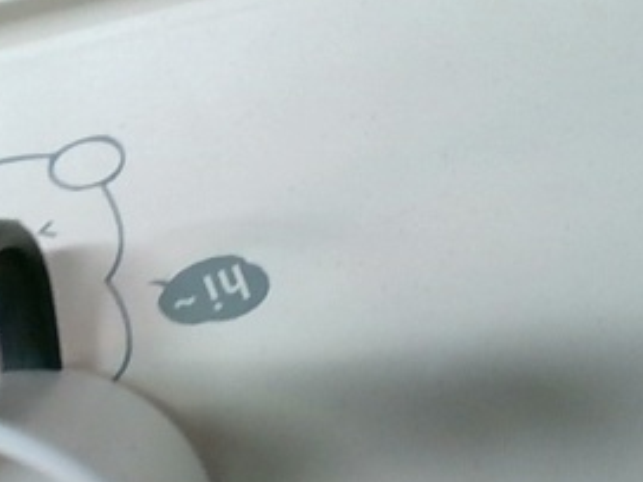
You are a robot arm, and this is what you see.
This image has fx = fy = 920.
Out of the spot at column 514, row 3 and the spot at column 79, row 407, closest to the camera is the spot at column 79, row 407.
The distance from the camera to the spot at column 518, row 298 comes out to 23.4 cm.
The spot at column 190, row 171 lies at roughly 22.8 cm from the camera.
The spot at column 3, row 38 has a depth from the camera of 22.5 cm.
Measured from the camera, the spot at column 39, row 88 is 22.6 cm away.
Seen from the camera, the spot at column 459, row 237 lies at a depth of 23.3 cm.
